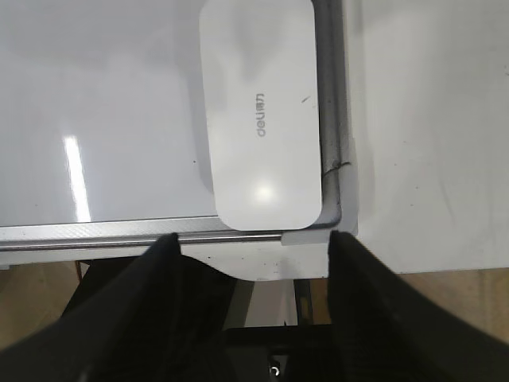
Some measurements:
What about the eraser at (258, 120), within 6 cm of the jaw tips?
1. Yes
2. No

2. No

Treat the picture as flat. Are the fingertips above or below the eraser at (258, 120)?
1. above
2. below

2. below

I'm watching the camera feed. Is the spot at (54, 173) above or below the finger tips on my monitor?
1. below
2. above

2. above

